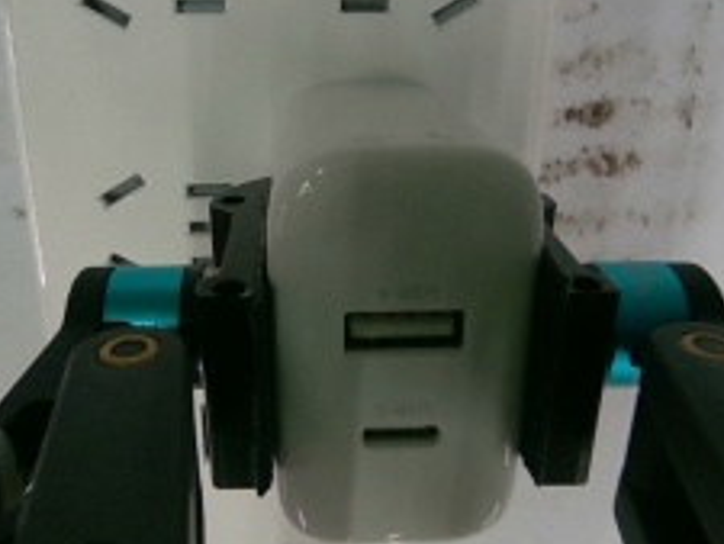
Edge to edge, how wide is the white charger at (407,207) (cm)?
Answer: 3
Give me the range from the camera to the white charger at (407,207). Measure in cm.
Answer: 8
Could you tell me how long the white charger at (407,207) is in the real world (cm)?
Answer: 7
